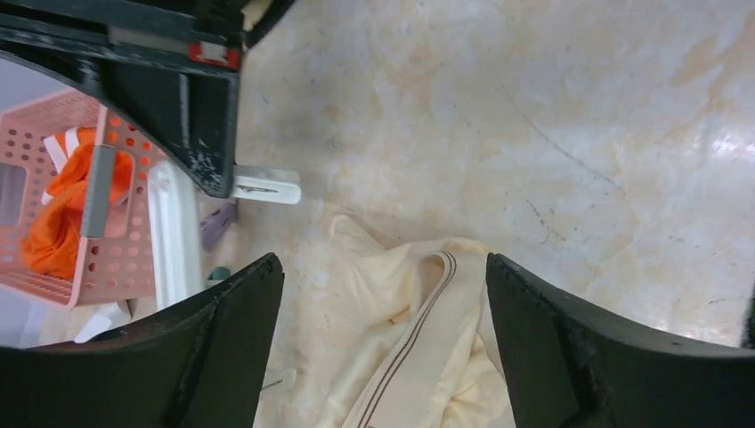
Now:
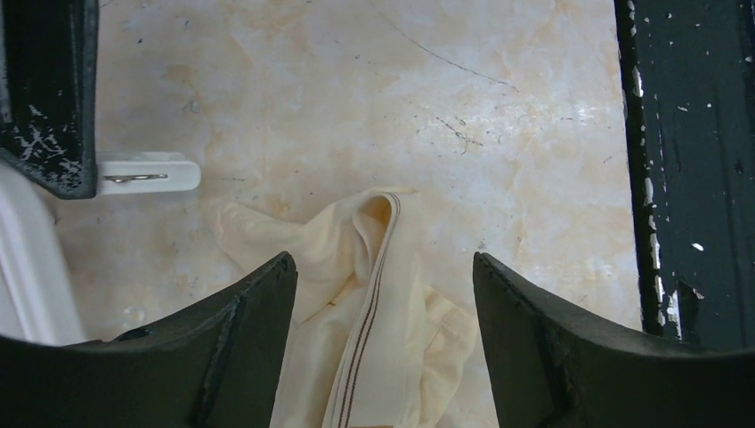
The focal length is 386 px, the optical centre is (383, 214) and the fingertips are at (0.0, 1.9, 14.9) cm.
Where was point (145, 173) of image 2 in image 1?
[263, 187]
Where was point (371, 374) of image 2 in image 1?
[393, 399]
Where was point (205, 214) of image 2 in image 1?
[323, 228]
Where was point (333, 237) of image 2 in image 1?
[399, 271]
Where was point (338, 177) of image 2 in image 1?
[424, 231]
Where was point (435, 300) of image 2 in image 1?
[480, 355]
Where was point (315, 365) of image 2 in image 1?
[352, 380]
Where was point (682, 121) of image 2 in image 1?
out of view
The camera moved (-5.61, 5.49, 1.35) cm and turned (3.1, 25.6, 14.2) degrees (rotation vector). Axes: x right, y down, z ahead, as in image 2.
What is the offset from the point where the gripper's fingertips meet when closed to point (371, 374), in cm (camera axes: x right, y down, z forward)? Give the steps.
Match in image 1: (393, 399)
Lens distortion: small
Without the rotation = (393, 399) rotated by (-3.1, -25.6, -14.2) degrees = (265, 452)
Parallax in x = 265 - 371 = -106 px
Pixels from centre = 265 - 383 = -118 px
Depth = (focal length * move right - pixels from centre * move ahead) / parallax = (386 * (-5.61) - (-118) * 1.35) / (-106) = (-2165.46 - (-159.3)) / (-106) = -2006.16 / (-106) = 18.9 cm
Right of the camera = (x - centre x) * depth / focal length = (371 - 383) * 18.9 / 386 = -0.6 cm
Down from the camera = (y - centre y) * depth / focal length = (374 - 214) * 18.9 / 386 = 7.8 cm
From the fingertips = (right, down, depth) - fingertips = (-0.6, 7.8, 18.9) - (0.0, 1.9, 14.9) = (-0.6, 5.9, 4.0) cm
Between the fingers? no
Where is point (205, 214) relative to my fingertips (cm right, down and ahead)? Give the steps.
Match in image 1: (323, 228)
Lens distortion: small
Without the rotation = (323, 228) rotated by (-3.1, -25.6, -14.2) degrees = (130, 296)
Parallax in y = 296 - 214 = 82 px
Pixels from centre = 296 - 214 = 82 px
Depth = (focal length * move down - pixels from centre * move ahead) / parallax = (386 * 5.49 - 82 * 1.35) / 82 = (2119.14 - 110.7) / 82 = 2008.44 / 82 = 24.5 cm
Right of the camera = (x - centre x) * depth / focal length = (205 - 383) * 24.5 / 386 = -11.3 cm
Down from the camera = (y - centre y) * depth / focal length = (214 - 214) * 24.5 / 386 = 0.0 cm
From the fingertips = (right, down, depth) - fingertips = (-11.3, 0.0, 24.5) - (0.0, 1.9, 14.9) = (-11.3, -1.9, 9.6) cm
Between the fingers? no
